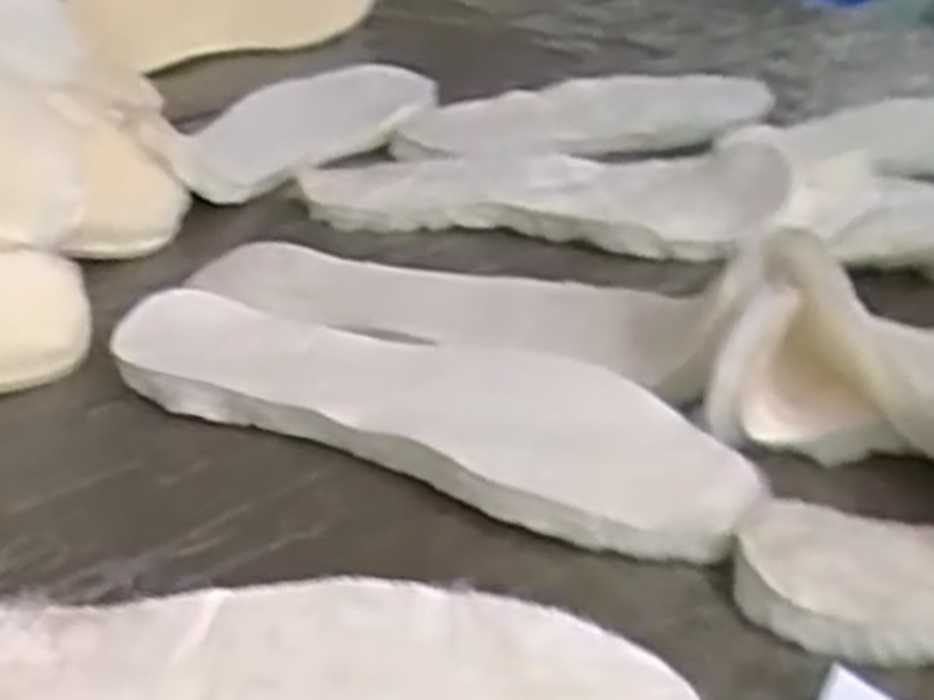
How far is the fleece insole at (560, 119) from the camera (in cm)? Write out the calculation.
Opposite edges: (400, 126), (773, 107)
True span ≈ 25.1 cm
Span in the image = √((773 − 400)² + (126 − 107)²) = 373 px
Focal length ≈ 1200 px
Distance from the camera = focal length × true span / span in the image = 1200 × 25.1 / 373 = 80.8 cm
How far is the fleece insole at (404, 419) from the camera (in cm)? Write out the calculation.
Opposite edges: (137, 304), (752, 505)
True span ≈ 26.9 cm
Span in the image = √((752 − 137)² + (505 − 304)²) = 647 px
Distance from the camera = focal length × true span / span in the image = 1200 × 26.9 / 647 = 49.9 cm
